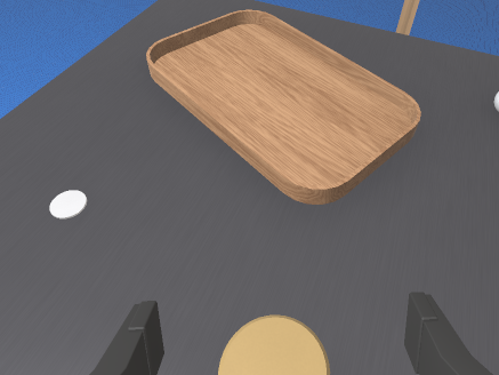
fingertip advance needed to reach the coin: 144 millimeters
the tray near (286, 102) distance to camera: 378 millimeters
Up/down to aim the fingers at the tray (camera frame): up
